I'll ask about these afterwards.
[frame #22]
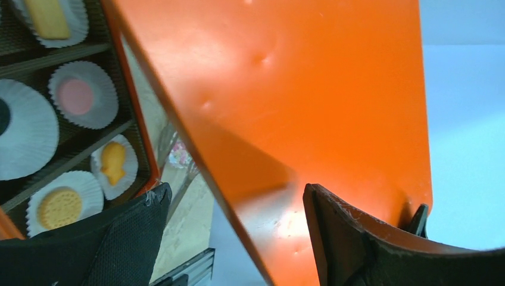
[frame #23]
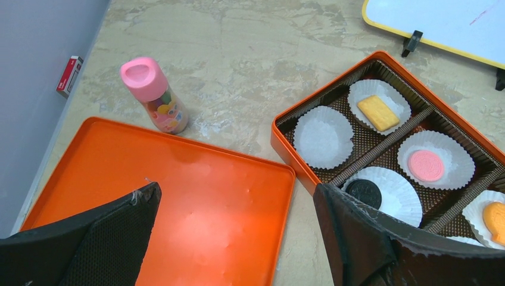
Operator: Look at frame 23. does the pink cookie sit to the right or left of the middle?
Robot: Right.
